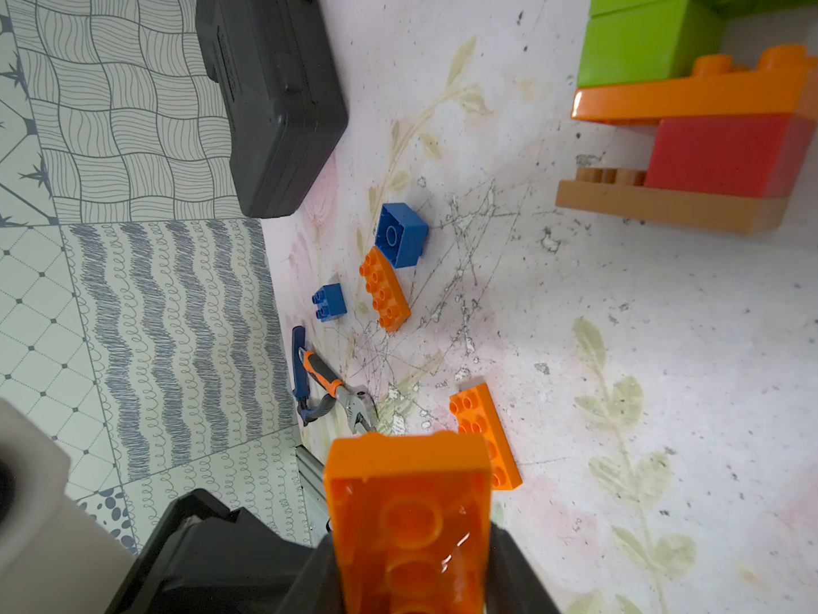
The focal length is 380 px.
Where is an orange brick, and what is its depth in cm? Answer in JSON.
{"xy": [407, 487], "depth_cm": 7.4}
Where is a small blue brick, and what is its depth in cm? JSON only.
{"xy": [403, 231], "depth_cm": 25.7}
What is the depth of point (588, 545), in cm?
21.1
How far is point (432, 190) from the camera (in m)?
0.262
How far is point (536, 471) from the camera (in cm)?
23.2
